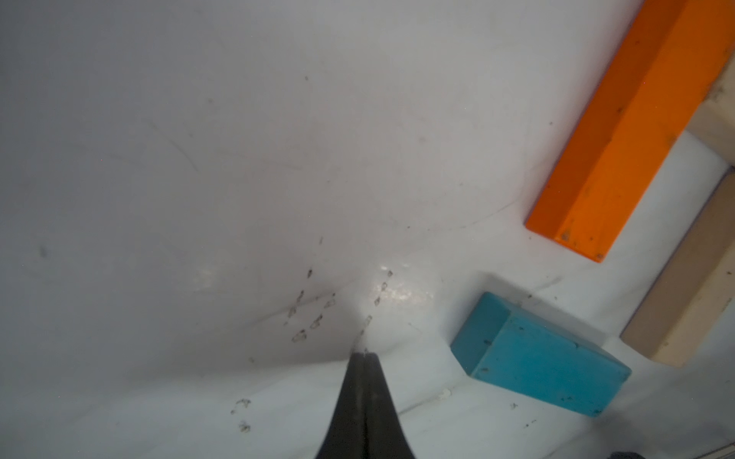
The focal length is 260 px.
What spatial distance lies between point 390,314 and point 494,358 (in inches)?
1.66

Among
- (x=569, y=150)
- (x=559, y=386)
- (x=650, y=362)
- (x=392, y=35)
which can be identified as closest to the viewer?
(x=392, y=35)

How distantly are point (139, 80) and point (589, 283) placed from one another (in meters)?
0.18

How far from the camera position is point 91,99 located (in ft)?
0.20

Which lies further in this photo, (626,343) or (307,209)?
(626,343)

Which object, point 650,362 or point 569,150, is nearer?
point 569,150

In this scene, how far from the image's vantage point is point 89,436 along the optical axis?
8.7cm

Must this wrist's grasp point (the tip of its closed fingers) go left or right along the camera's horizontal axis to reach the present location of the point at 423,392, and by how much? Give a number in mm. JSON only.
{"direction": "right", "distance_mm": 26}

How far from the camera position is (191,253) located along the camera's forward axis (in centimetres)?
7.7

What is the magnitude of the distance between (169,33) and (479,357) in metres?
0.13

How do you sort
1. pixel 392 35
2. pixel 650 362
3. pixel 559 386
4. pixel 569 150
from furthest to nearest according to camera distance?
pixel 650 362, pixel 559 386, pixel 569 150, pixel 392 35

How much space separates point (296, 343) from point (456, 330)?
66mm

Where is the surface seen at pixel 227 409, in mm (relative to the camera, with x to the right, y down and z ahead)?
(-51, 65, 96)

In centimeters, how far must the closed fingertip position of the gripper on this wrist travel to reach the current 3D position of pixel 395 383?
2.5

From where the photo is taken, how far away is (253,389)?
9.6 centimetres

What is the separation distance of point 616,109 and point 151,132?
0.450 feet

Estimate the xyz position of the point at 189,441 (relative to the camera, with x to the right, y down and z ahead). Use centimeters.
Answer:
(-6.5, 7.6, 9.6)

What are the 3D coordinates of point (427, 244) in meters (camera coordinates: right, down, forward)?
(0.023, 0.007, 0.093)

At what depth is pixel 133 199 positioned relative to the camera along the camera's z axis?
70 millimetres

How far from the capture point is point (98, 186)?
6.7 centimetres

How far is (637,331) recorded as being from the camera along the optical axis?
0.13 meters

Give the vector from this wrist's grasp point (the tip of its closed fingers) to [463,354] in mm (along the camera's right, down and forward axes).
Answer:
(40, -1, 9)

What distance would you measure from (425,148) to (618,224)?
77 millimetres

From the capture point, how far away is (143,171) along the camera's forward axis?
69mm

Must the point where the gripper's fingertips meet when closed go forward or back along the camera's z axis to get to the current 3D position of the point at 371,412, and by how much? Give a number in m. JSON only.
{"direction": "back", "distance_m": 0.028}

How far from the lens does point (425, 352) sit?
0.11m

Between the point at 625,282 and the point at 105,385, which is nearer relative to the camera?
the point at 105,385
